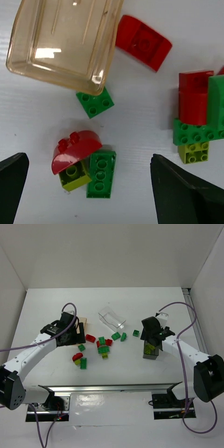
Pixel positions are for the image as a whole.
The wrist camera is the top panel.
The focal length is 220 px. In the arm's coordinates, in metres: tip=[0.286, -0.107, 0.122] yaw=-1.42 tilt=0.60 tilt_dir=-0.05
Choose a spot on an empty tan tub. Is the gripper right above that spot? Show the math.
Empty tan tub: at (63, 41)
Where the gripper would land: (75, 121)
Error right in the image: about -0.012 m
Error up in the image: about 0.087 m
Image right, in the arm's axes = (cos(yaw), sin(yaw)) = (cos(-1.42), sin(-1.42)) = (0.150, -0.989)
Image up, in the arm's axes = (-sin(yaw), cos(yaw)) = (0.989, 0.150)
Move = error right * image right + error up * image up = -0.012 * (0.150, -0.989) + 0.087 * (0.989, 0.150) = (0.084, 0.025) m
Goal = tip + move = (0.286, -0.107) + (0.084, 0.025) = (0.370, -0.082) m
Distance to move = sqrt(0.084^2 + 0.025^2) = 0.088 m
Lined up (within 0.02 m)? 0.088 >= 0.02, so no
